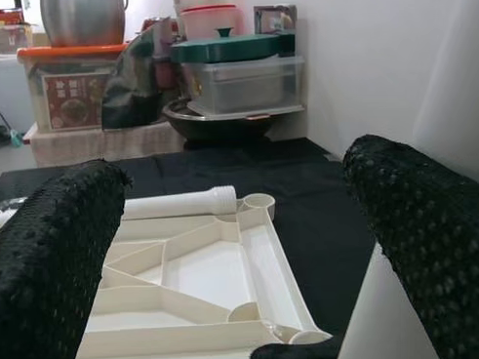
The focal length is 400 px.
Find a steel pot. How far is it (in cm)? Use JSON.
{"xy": [82, 5], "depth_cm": 107.8}
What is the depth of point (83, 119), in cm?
109.0
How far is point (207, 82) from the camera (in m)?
0.945
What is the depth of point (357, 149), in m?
0.097
